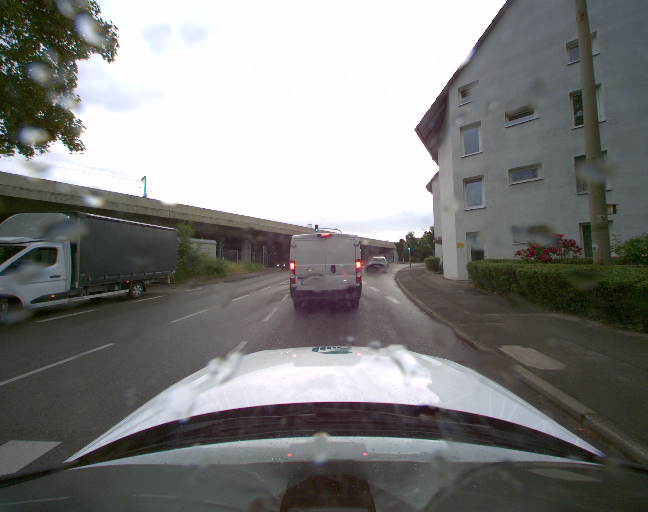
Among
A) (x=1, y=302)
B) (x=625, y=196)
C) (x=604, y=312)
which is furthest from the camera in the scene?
(x=625, y=196)

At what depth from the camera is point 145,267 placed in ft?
35.5

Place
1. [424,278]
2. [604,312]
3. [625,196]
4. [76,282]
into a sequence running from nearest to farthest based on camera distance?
[604,312] → [76,282] → [625,196] → [424,278]

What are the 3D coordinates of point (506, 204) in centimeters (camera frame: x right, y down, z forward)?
(823, -229, 1121)

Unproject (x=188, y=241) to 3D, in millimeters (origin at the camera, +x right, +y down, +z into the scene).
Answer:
(-10348, -941, 17975)

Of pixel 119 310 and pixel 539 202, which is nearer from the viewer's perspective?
pixel 119 310

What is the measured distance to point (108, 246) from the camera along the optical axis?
29.7 feet

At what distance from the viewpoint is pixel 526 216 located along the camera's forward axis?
1076 centimetres

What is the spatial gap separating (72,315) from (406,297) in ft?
34.9

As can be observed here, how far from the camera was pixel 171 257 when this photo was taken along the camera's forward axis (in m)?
12.4

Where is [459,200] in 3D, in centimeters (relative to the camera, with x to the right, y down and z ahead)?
(671, -274, 1239)

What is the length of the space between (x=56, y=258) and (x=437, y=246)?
27496 mm

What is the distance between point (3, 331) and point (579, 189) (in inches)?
766

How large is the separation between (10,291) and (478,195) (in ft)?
57.4

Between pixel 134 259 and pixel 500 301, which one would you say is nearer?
pixel 500 301

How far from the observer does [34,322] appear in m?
6.73

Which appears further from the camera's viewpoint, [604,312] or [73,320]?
[73,320]

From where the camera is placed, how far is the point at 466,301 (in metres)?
7.19

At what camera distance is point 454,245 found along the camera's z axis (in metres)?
12.7

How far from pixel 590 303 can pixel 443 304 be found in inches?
115

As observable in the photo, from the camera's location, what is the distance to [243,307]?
7.74 meters

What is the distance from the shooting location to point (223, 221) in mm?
31146

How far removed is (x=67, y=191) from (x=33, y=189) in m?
1.86
